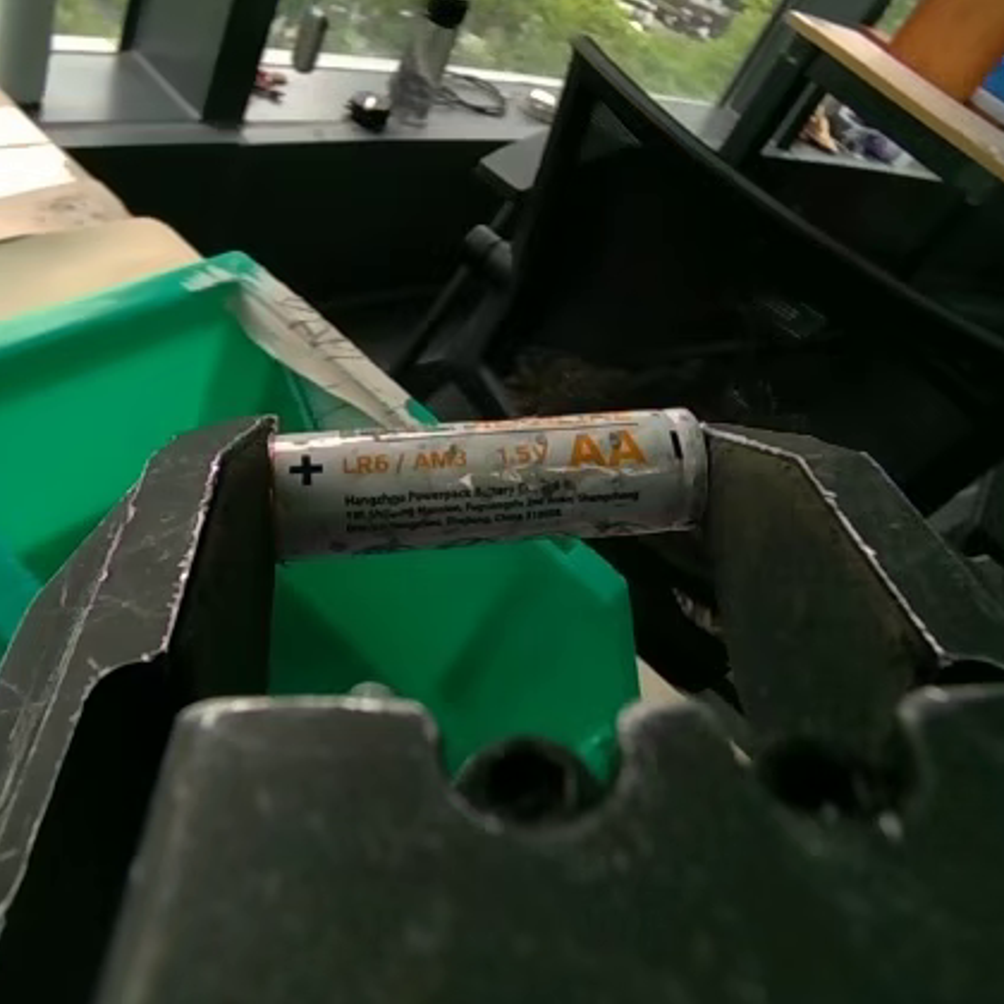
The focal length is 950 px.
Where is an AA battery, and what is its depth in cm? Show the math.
Position in the image: (491, 484)
Edge pixels: (276, 499), (708, 467)
Apparent size = √((708 - 276)² + (499 - 467)²) = 433 px
True size ≈ 4.6 cm
Depth = focal length × true size / apparent size = 950 × 4.6 / 433 = 10.1 cm
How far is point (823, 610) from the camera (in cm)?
7.3
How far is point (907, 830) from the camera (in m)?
0.054
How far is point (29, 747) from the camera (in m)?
0.061
